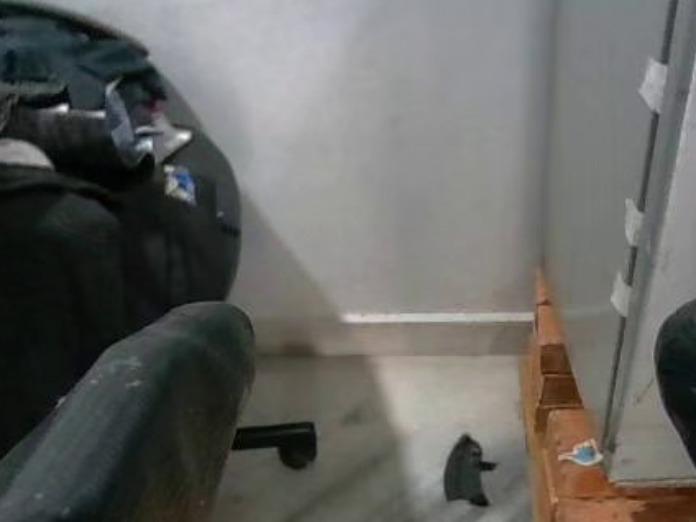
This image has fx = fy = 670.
How long would a straight line from the point at (110,439) to the point at (462,481) be in centimetres? Return JSON.
=> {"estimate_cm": 97.9}
distance from camera to the point at (110,439) in centimetres? Return JSON.
=> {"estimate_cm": 6.4}
whats closer to the camera the point at (66,99) or the point at (432,416)
Return JSON.
=> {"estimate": "point at (66,99)"}
the depth at the point at (496,429) in centimetres? Return JSON.
=> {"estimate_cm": 105.1}
